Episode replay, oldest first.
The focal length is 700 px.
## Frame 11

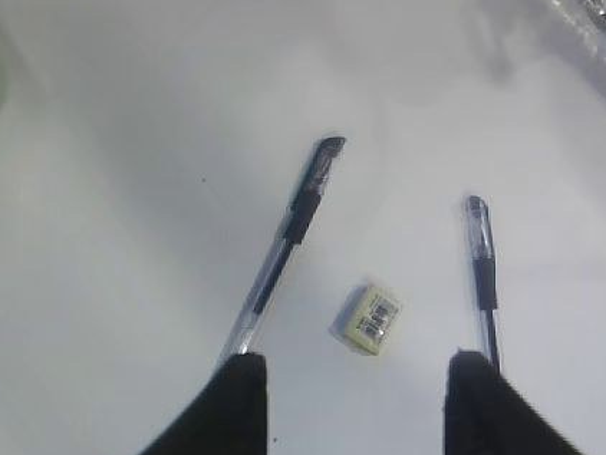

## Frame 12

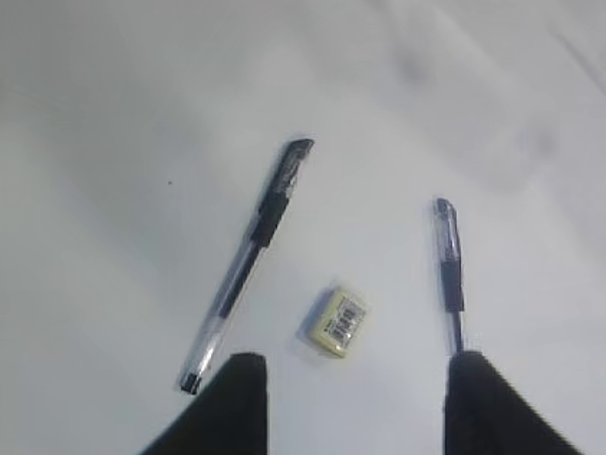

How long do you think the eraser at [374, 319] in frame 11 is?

About 34 millimeters

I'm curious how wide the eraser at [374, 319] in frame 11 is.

About 23 millimeters

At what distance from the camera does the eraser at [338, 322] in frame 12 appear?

About 371 millimeters

